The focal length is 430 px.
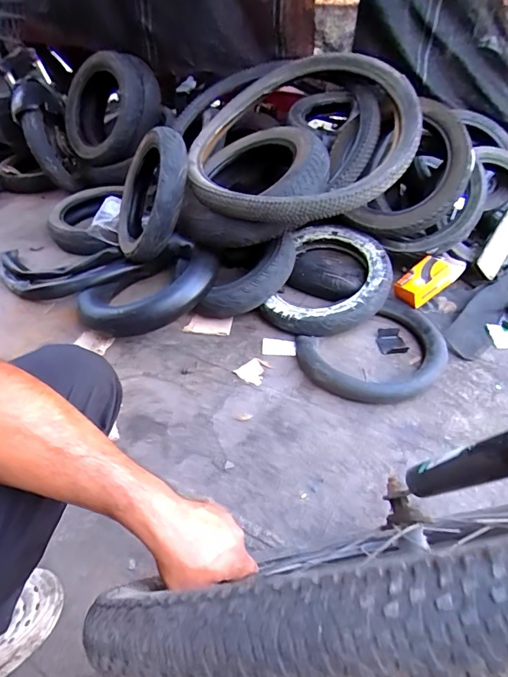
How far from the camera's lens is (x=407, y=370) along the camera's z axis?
0.98 m

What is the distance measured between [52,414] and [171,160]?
799 millimetres

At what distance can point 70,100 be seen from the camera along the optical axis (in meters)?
1.58

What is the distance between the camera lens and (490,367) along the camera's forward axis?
99.5cm

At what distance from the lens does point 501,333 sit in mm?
1063

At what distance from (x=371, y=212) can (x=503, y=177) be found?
597mm

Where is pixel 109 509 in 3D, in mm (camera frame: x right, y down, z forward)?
(-132, 156, 396)

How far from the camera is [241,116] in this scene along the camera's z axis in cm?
127.8

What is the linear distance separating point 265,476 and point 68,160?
144.8 cm

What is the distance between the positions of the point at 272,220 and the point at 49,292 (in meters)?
0.68

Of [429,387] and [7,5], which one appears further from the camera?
[7,5]

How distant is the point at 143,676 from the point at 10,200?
1887 mm

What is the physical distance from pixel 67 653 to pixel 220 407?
18.53 inches

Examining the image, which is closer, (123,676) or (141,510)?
(123,676)

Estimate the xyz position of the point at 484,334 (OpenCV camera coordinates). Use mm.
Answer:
(559, -9, 1049)

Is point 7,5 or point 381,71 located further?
point 7,5

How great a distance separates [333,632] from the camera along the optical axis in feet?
0.56

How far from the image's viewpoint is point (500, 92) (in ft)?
4.65

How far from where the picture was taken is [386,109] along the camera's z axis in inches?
43.34

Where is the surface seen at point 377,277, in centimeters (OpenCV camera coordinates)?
(30.3, -14.8, 105.8)

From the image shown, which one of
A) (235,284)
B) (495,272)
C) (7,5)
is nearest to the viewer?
(235,284)

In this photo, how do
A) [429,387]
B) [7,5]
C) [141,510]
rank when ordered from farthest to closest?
[7,5] → [429,387] → [141,510]

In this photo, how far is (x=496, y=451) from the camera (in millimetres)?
315
